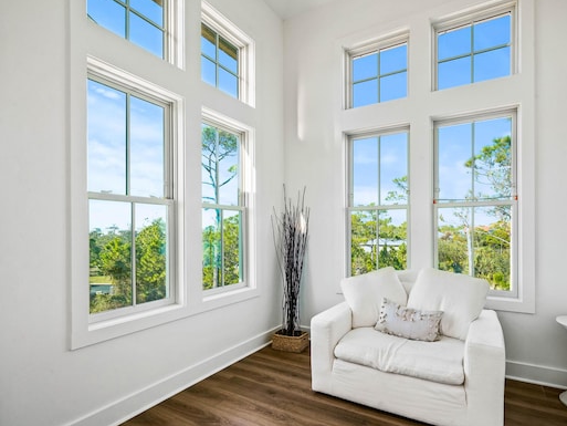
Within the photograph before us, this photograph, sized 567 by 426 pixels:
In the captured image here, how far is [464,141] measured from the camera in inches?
114

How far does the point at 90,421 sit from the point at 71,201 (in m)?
1.32

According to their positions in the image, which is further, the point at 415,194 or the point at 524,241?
the point at 415,194

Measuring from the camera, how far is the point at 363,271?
133 inches

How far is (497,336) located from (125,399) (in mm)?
2462

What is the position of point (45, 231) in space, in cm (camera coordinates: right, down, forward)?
(-131, 11, 189)

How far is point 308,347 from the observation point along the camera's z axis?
10.9 feet

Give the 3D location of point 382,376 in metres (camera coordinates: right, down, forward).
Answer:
(0.67, 1.10, 2.07)

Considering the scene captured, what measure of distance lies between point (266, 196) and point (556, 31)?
2.94 metres

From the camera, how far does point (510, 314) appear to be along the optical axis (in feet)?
8.30

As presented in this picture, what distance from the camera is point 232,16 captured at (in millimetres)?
3195

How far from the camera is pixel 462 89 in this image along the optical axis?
2.78 meters

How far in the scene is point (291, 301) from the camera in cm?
347

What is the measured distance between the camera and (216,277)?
3.11m

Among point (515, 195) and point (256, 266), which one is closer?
point (515, 195)

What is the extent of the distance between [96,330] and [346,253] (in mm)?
2328

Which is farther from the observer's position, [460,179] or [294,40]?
[294,40]

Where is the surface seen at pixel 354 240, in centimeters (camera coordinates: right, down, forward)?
(79, 31, 345)

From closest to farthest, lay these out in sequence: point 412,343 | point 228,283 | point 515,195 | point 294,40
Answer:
point 412,343 → point 515,195 → point 228,283 → point 294,40

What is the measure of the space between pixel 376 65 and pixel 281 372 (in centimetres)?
320

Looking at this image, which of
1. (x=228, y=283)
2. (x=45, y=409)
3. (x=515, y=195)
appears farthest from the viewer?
(x=228, y=283)

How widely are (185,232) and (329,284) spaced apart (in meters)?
1.67

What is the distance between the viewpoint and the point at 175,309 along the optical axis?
101 inches
